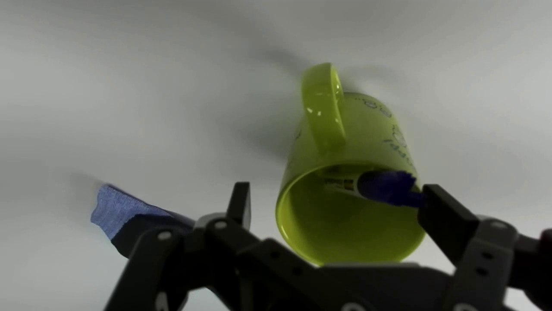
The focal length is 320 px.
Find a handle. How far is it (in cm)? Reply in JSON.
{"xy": [321, 85], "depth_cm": 16.9}
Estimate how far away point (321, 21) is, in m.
0.218
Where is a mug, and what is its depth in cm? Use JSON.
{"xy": [338, 227], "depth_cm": 23.4}
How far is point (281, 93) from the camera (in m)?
0.252
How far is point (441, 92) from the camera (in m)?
0.232
